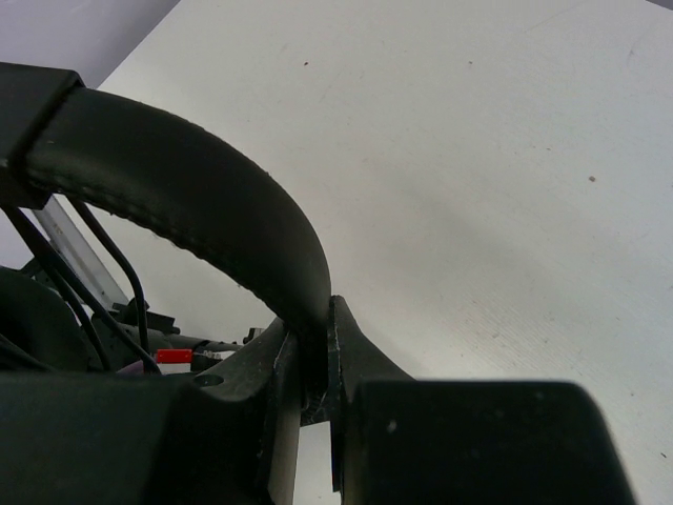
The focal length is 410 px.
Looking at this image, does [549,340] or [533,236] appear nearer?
[549,340]

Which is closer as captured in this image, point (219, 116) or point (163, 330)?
point (163, 330)

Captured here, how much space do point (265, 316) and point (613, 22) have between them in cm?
53.7

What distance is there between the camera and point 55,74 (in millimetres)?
85

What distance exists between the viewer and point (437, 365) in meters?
0.43

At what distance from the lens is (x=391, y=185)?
1.639ft

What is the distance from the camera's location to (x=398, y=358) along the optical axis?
441 millimetres

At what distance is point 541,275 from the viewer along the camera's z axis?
1.388ft

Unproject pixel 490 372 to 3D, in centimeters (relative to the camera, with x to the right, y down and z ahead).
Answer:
(15.4, 11.4, 41.1)

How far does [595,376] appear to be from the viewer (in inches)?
15.11

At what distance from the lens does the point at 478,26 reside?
1.731ft

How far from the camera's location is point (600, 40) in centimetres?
47.5

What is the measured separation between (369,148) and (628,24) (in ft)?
1.07

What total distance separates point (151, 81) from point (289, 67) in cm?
25.1

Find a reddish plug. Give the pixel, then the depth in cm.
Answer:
[174, 356], 29.3 cm

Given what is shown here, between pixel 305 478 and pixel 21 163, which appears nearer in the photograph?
pixel 21 163

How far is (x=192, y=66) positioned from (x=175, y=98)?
61 mm

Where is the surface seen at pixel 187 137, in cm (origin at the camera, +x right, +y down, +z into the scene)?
(-3.2, -2.6, 8.9)
